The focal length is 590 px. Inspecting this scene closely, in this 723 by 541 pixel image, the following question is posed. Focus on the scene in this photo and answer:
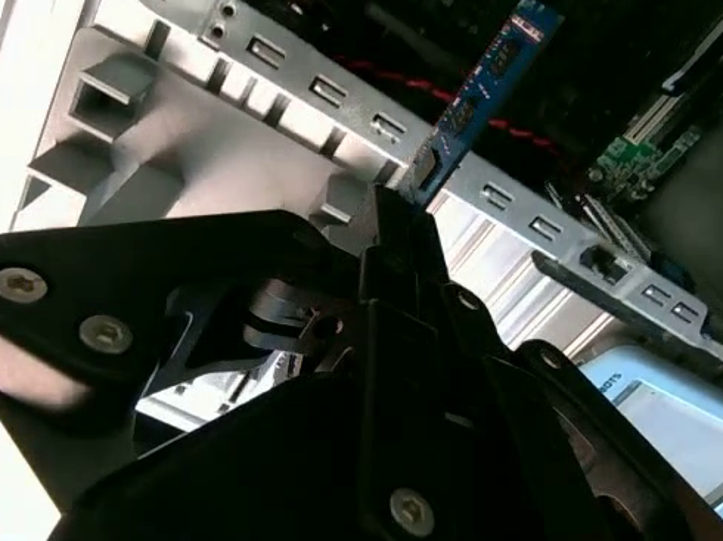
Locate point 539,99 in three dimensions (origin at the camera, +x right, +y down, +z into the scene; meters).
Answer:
(0.103, -0.099, 0.339)

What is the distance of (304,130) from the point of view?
14.33 inches

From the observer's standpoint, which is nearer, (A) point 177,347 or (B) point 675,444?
(A) point 177,347

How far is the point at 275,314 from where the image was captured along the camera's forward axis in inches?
4.45

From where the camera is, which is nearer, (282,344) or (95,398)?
(95,398)

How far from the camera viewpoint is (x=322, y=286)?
113 millimetres

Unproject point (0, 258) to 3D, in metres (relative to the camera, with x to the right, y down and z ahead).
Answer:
(-0.049, -0.002, 0.078)

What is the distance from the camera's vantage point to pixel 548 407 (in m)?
0.097

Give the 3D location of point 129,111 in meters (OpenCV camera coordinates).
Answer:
(-0.137, -0.094, 0.342)

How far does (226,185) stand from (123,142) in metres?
0.068

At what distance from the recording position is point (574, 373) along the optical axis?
4.81 inches

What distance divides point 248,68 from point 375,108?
41 mm

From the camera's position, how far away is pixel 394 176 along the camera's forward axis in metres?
0.378

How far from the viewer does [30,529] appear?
0.070 m

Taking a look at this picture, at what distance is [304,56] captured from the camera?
0.586 feet

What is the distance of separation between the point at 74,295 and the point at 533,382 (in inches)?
2.96

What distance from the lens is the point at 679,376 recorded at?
1.395 feet

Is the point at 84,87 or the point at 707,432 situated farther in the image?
the point at 707,432

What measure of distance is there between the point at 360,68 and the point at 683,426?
1.369ft

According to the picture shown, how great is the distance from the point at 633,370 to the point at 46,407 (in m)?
0.415

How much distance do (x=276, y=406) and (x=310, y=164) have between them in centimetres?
30.3

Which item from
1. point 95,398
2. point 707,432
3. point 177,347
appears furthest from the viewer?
point 707,432

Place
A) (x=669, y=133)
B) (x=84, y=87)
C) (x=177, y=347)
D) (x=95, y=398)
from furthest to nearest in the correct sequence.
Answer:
(x=669, y=133) > (x=84, y=87) > (x=177, y=347) > (x=95, y=398)
